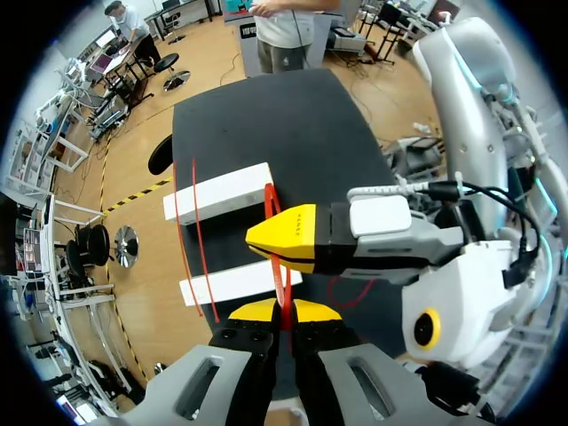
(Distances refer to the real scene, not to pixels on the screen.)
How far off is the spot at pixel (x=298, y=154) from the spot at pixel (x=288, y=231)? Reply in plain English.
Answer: Straight line: 486 millimeters.
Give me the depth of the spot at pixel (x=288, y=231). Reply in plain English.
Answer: Maybe 104 millimeters.
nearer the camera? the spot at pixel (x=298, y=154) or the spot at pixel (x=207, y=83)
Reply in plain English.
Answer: It's the spot at pixel (x=298, y=154).
